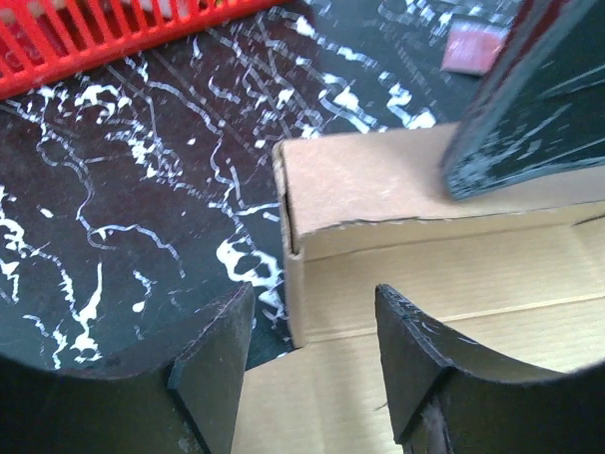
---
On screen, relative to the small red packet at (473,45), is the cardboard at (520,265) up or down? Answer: Down.
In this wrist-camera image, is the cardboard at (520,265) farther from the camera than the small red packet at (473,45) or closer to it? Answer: Closer.
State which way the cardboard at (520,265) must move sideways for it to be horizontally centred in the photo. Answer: Left.
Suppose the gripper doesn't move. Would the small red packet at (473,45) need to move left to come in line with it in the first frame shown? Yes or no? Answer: Yes.
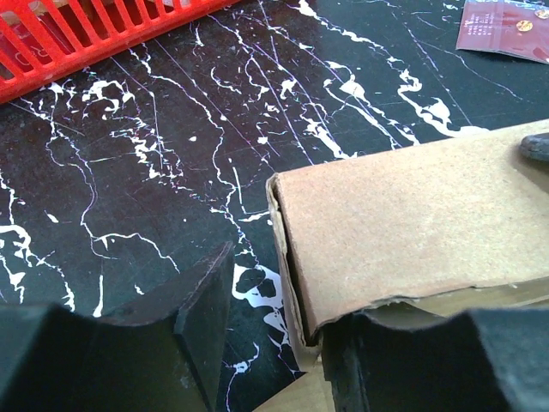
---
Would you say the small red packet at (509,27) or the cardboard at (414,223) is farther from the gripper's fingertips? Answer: The small red packet.
